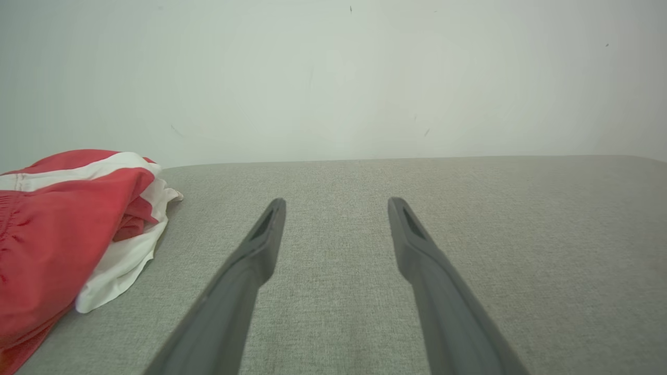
Camera-to-garment at x=52, y=234 range in cm?
=> The depth is 19.0 cm.
how far apart the garment at x=52, y=234 and the surface at x=348, y=20
Measure in cm.
=> Roughly 55.9 cm.
How far is the surface at x=418, y=123 from me, looking through this camera in cm?
=> 60.9 cm.
Estimate the camera's range to the surface at x=536, y=62. Measure in cm.
=> Looks like 54.4 cm.
How much distance lies between the surface at x=539, y=347 and the surface at x=418, y=123, point to point in cm?
=> Somewhere around 52.2 cm.
What's the z-distance of the surface at x=590, y=270 from the camera in cm?
=> About 23.1 cm.
